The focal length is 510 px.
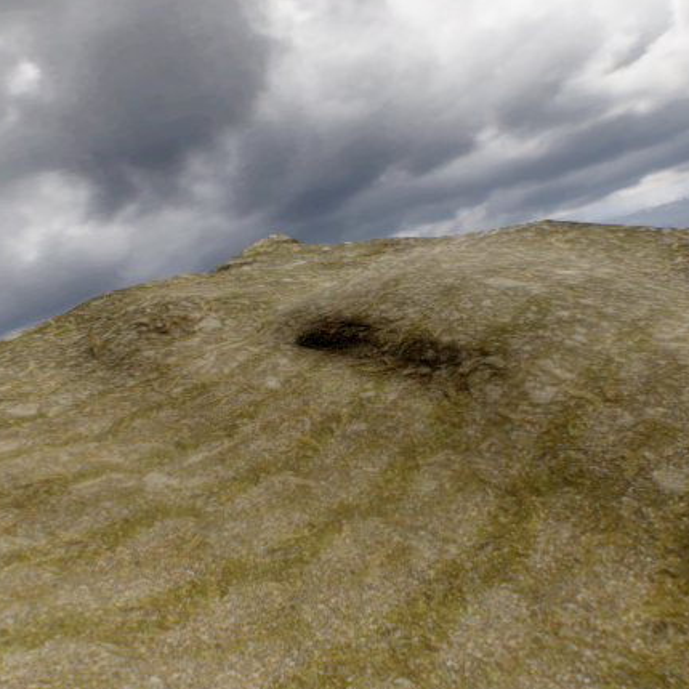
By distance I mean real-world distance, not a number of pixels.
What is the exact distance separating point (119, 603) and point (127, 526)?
2.88 metres

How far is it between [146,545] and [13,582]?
2.59m

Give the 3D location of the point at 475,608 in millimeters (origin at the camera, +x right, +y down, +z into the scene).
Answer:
(2278, 4707, 9797)

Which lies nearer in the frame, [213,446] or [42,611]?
[42,611]

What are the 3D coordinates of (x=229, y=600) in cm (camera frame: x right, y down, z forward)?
(-217, 472, 961)

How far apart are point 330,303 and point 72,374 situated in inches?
484

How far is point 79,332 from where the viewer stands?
28.8 m

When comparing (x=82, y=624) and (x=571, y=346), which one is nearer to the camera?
(x=82, y=624)

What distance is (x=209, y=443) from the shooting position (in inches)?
635

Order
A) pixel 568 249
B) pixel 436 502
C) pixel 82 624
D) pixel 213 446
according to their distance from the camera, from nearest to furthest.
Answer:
1. pixel 82 624
2. pixel 436 502
3. pixel 213 446
4. pixel 568 249

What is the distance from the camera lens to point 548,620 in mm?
9442

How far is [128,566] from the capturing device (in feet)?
34.2

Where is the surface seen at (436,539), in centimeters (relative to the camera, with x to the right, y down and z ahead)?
(190, 414, 1151)

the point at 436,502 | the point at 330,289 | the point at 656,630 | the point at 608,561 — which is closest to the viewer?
the point at 656,630

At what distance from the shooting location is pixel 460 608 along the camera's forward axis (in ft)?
32.1

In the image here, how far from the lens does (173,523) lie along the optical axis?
471 inches

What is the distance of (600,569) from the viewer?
1041 centimetres

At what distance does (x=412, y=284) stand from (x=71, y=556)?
16.4 metres

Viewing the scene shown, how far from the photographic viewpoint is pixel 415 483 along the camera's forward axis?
44.0ft

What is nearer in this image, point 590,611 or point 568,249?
point 590,611

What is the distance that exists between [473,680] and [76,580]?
7.25m

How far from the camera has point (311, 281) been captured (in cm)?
3683

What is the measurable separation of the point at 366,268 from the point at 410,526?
3009 centimetres
